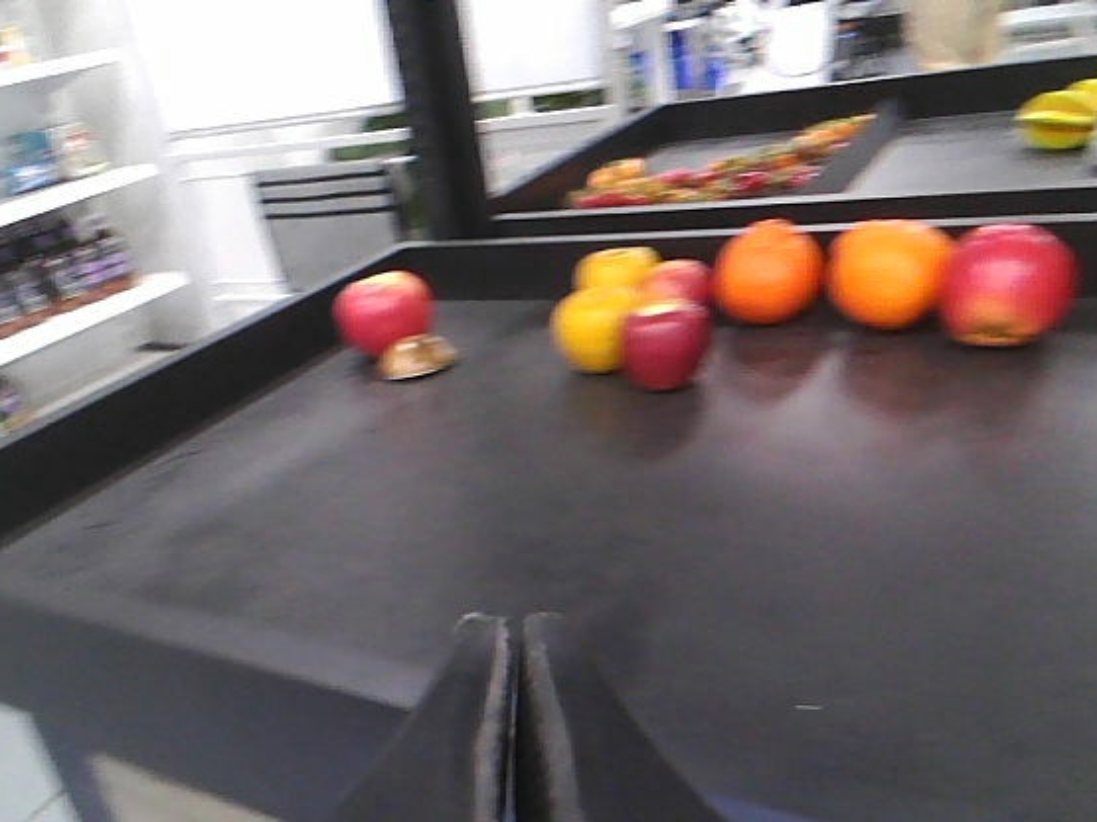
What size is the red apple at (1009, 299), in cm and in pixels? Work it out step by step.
Actual size ≈ 9.5 cm
Endpoints: (1009, 224), (1009, 344)
Apparent size = 344 - 224 = 120 px
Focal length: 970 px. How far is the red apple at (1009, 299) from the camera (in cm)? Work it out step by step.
Depth = focal length * actual size / apparent size = 970 * 9.5 / 120 = 76.8 cm
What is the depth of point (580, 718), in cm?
9.0
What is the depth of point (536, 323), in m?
1.080
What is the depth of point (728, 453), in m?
0.722
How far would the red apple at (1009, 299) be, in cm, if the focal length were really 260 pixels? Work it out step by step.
Depth = focal length * actual size / apparent size = 260 * 9.5 / 120 = 20.6 cm
